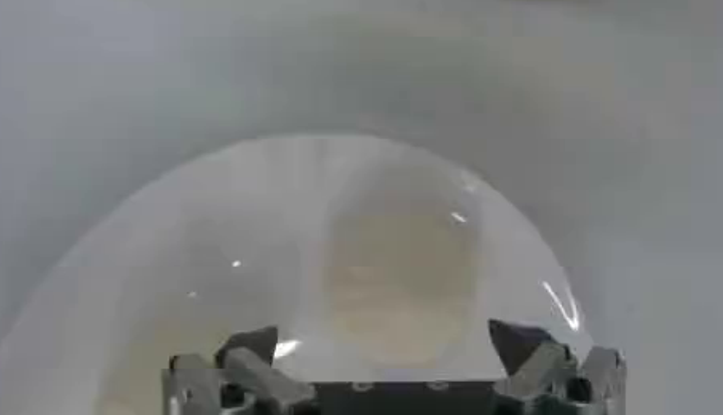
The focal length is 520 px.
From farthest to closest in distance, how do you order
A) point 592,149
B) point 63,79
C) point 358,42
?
point 592,149 → point 358,42 → point 63,79

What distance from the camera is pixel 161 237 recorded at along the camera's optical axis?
239 mm

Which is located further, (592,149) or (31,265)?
(592,149)

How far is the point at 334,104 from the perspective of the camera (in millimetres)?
281

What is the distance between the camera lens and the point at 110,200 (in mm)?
248

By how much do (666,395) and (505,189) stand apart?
0.574 feet

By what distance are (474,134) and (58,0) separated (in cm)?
22.5

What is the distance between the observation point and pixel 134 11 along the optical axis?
255mm

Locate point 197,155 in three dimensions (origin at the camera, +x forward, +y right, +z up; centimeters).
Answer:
(26.0, -8.2, 2.6)

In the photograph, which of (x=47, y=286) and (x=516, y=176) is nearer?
(x=47, y=286)

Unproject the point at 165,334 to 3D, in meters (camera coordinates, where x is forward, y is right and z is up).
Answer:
(0.243, -0.092, -0.060)

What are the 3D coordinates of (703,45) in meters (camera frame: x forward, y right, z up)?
(0.354, 0.235, 0.111)

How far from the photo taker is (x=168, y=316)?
0.799ft

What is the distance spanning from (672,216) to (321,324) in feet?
0.80

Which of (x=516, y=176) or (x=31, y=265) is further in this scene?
(x=516, y=176)

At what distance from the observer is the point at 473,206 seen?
27.5cm

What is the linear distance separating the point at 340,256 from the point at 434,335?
69mm

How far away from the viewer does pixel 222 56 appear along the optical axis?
10.47 inches

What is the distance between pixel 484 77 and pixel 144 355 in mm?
235

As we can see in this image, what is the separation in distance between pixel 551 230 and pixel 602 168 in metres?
0.06

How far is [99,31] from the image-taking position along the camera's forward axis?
0.822ft

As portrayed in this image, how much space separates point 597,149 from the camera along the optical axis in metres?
0.33

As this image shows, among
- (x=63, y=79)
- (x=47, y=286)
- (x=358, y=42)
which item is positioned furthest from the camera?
(x=358, y=42)
